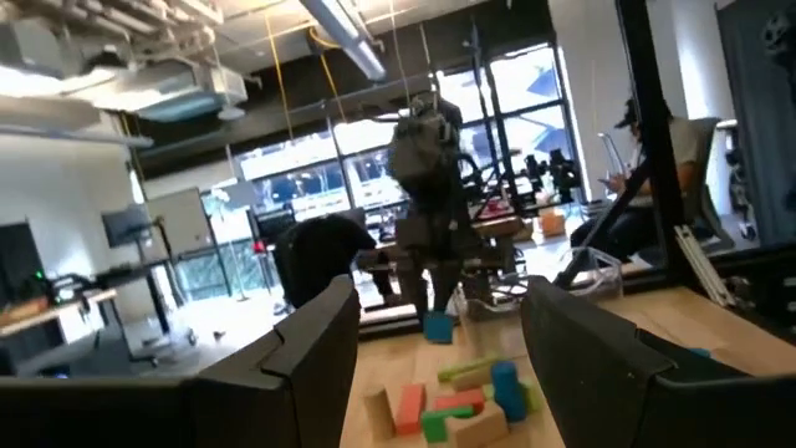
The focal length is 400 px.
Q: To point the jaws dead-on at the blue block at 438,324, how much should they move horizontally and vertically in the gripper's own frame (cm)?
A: right 3.0, then down 20.4
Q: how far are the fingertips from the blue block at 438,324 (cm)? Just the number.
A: 36.2
